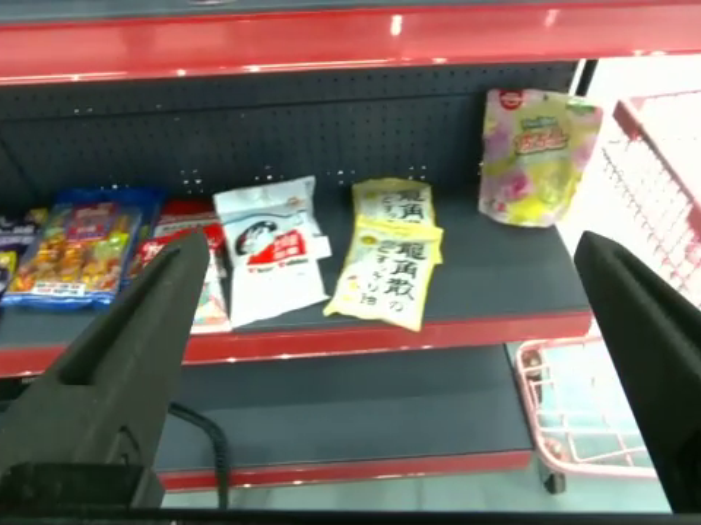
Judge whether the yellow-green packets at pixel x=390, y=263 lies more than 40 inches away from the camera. No
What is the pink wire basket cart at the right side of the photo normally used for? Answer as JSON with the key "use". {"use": "carrying goods while shopping"}
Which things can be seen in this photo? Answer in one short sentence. Several colourful packets on a dark shelf with red edges, a pink wire cart, a black cable and dark gripper fingers are in view.
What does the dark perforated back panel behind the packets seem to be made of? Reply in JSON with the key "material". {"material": "metal"}
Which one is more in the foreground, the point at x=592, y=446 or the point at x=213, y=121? The point at x=213, y=121
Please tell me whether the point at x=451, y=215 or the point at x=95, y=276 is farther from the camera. The point at x=451, y=215
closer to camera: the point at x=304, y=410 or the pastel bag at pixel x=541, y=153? The pastel bag at pixel x=541, y=153
